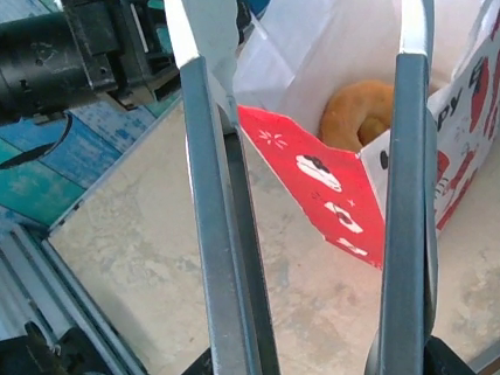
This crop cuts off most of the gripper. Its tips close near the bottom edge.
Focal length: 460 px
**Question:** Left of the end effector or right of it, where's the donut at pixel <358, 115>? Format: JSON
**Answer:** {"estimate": "right"}

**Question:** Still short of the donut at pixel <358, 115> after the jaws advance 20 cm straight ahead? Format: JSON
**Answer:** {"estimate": true}

